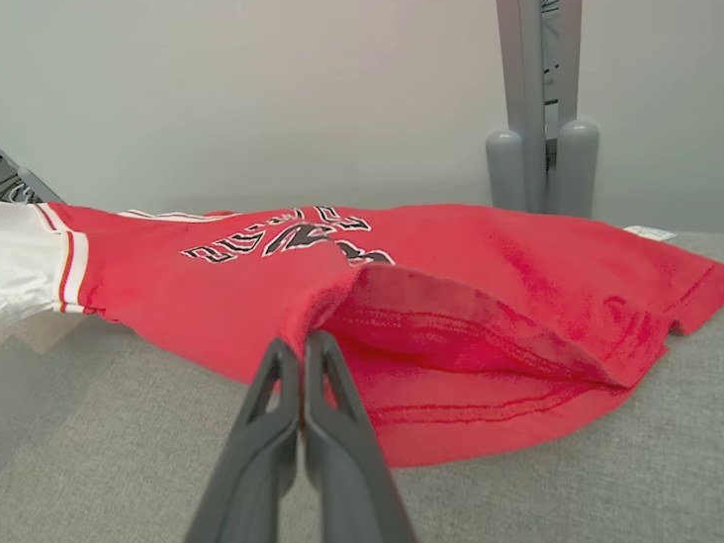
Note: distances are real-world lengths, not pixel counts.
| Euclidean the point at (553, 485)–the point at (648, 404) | 5.8 cm |
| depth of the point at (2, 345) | 39.6 cm |
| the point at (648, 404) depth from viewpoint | 23.1 cm |
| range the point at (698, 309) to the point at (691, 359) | 2.6 cm |
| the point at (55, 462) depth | 29.7 cm |
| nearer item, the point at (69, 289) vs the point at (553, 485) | the point at (553, 485) |
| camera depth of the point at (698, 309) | 25.1 cm |
